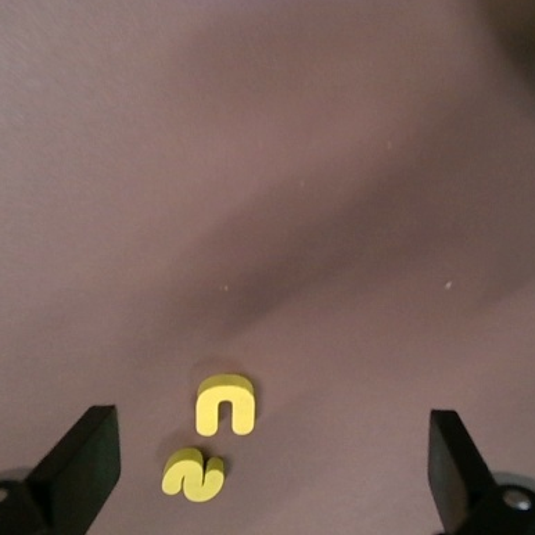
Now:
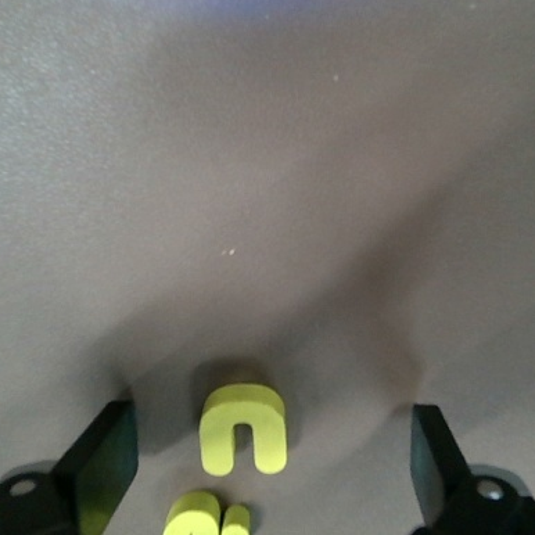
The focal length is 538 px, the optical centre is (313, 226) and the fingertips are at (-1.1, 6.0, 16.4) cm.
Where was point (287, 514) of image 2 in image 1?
[251, 463]
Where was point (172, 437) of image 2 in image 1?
[169, 411]
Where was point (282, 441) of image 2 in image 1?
[251, 413]
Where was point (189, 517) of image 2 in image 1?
[182, 465]
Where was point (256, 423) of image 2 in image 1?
[235, 401]
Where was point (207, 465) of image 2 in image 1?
[199, 428]
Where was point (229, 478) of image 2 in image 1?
[213, 438]
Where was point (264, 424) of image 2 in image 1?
[240, 401]
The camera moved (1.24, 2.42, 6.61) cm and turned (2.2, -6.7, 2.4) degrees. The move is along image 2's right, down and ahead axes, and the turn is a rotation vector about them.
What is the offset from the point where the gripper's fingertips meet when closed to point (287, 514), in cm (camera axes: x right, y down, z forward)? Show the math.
Match in image 1: (251, 463)
Lens distortion: small
With the camera's turn undone = (251, 463) rotated by (-2.2, 6.7, -2.4) degrees = (324, 488)
Parallax in x = 324 - 287 = 37 px
Pixels from centre = 324 - 313 = 11 px
Depth = (focal length * move right - pixels from centre * move ahead) / parallax = (538 * 1.24 - 11 * 6.61) / 37 = (667.12 - 72.71) / 37 = 594.41 / 37 = 16.1 cm
Right of the camera = (x - centre x) * depth / focal length = (287 - 313) * 16.1 / 538 = -0.8 cm
Down from the camera = (y - centre y) * depth / focal length = (514 - 226) * 16.1 / 538 = 8.6 cm
Offset = (right, down, depth) - fingertips = (-0.8, 8.6, 16.1) - (-1.1, 6.0, 16.4) = (0.3, 2.6, -0.3) cm
Between the fingers? no
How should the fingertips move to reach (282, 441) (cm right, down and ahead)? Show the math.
Match in image 1: (251, 413)
Lens distortion: small
With the camera's turn undone = (251, 413) rotated by (-2.2, 6.7, -2.4) degrees = (322, 436)
Parallax in x = 322 - 282 = 40 px
Pixels from centre = 322 - 313 = 9 px
Depth = (focal length * move right - pixels from centre * move ahead) / parallax = (538 * 1.24 - 9 * 6.61) / 40 = (667.12 - 59.49) / 40 = 607.63 / 40 = 15.2 cm
Right of the camera = (x - centre x) * depth / focal length = (282 - 313) * 15.2 / 538 = -0.9 cm
Down from the camera = (y - centre y) * depth / focal length = (441 - 226) * 15.2 / 538 = 6.1 cm
Offset = (right, down, depth) - fingertips = (-0.9, 6.1, 15.2) - (-1.1, 6.0, 16.4) = (0.2, 0.1, -1.2) cm
Between the fingers? yes
